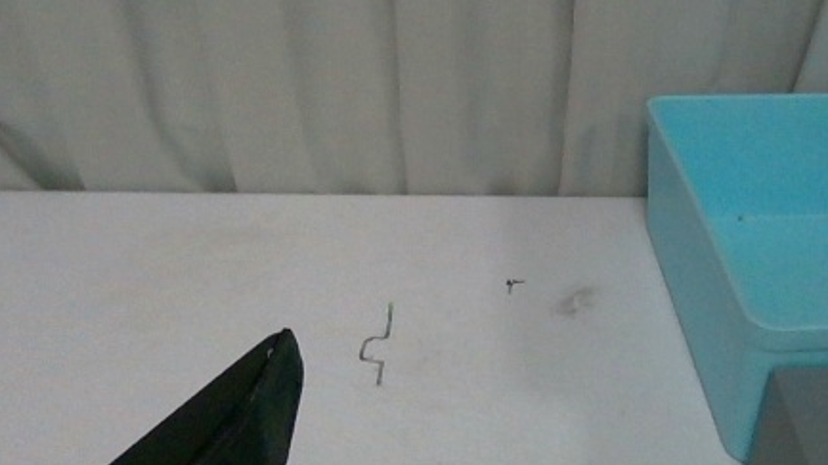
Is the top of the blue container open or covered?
Open at the top
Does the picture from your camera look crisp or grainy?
Grainy
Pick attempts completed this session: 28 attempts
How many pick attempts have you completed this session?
I have completed 28 attempts this session.
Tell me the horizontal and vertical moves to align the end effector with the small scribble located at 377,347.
10.0 centimeters left and 25.3 centimeters down
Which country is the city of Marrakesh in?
Morocco
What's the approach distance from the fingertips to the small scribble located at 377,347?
Roughly 27.6 centimeters
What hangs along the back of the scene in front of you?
A pale, pleated curtain hangs along the back.
